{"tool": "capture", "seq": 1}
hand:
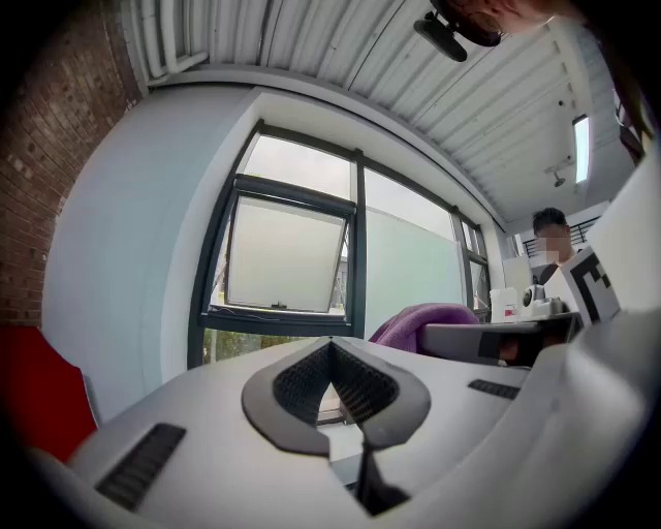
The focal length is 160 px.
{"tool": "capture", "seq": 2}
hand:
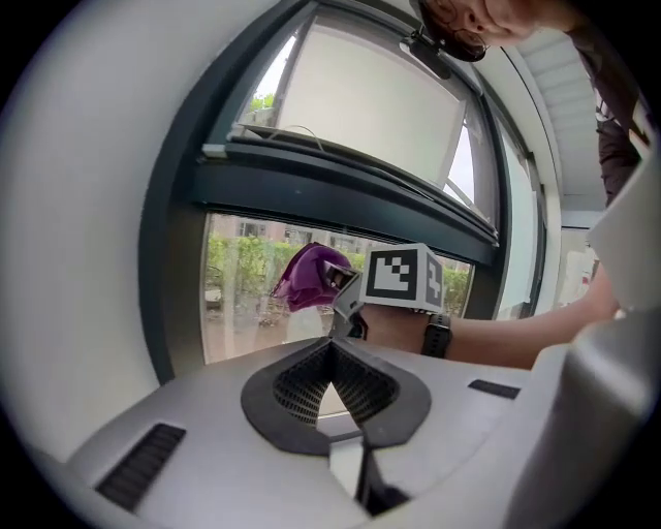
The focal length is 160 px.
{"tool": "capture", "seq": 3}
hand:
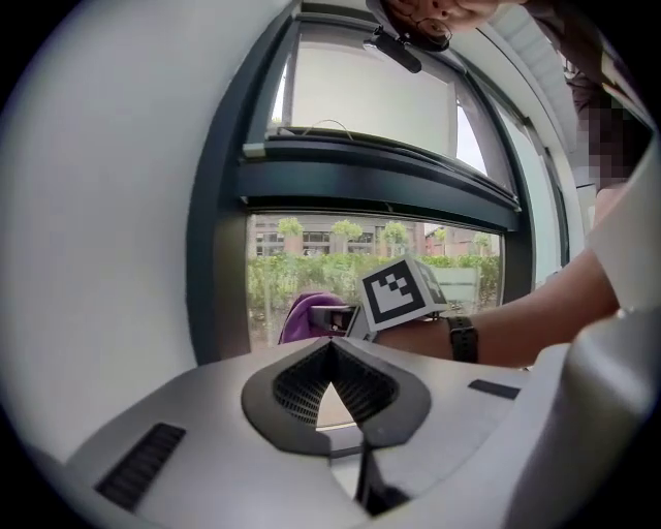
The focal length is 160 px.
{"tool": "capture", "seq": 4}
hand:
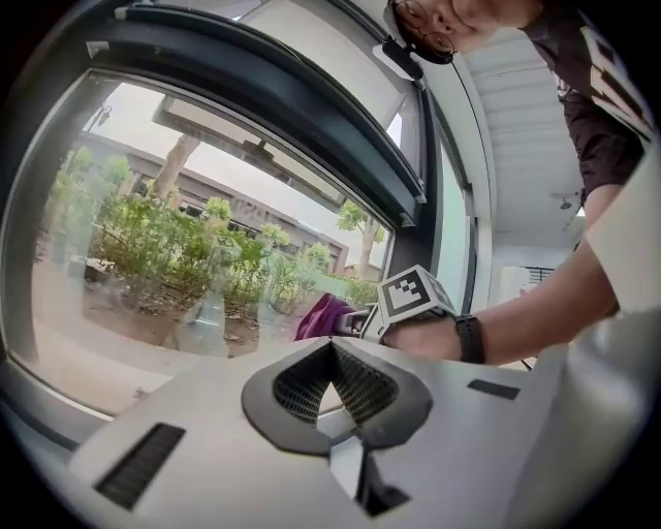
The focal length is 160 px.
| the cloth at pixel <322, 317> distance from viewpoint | 10.5 in. |
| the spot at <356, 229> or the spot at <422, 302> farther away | The spot at <356, 229>. |
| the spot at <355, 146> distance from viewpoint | 9.1 in. |
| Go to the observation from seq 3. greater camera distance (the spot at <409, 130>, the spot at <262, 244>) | The spot at <409, 130>. |
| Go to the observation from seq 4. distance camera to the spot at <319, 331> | 10.6 in. |
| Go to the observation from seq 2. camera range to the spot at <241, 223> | 11.3 in. |
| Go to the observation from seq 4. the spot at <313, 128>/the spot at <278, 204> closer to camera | The spot at <313, 128>. |
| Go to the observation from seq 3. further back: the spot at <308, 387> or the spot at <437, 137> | The spot at <437, 137>. |
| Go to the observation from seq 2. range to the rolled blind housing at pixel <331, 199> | 9.0 in. |
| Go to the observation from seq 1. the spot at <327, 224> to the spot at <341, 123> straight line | 34.5 in. |
